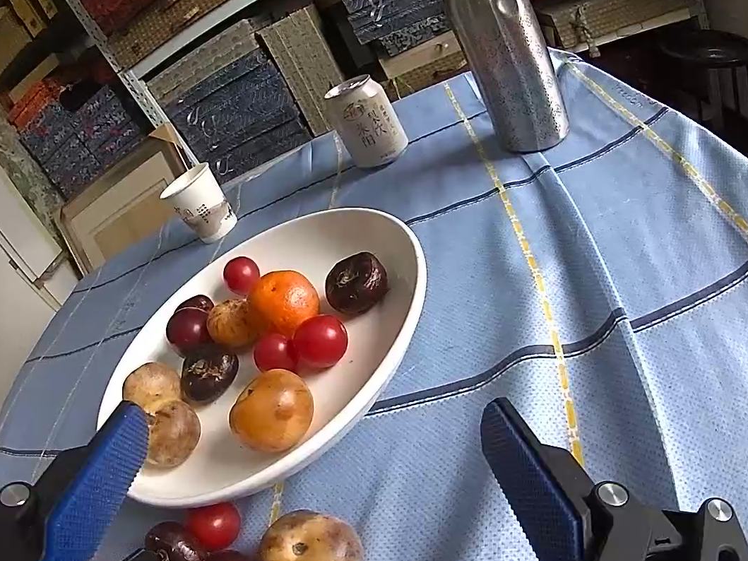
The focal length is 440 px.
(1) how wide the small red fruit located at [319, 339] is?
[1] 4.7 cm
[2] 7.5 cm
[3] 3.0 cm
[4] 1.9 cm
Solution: 3
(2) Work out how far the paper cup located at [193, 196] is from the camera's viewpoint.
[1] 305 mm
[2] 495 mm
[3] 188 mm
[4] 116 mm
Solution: 2
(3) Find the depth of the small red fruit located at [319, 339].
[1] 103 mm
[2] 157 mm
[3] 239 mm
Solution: 3
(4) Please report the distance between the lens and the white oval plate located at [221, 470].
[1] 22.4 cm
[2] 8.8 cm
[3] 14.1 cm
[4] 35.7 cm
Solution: 1
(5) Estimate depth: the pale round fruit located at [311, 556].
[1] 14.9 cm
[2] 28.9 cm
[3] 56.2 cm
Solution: 1
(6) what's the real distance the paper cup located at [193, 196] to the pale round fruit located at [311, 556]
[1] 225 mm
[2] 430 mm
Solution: 2
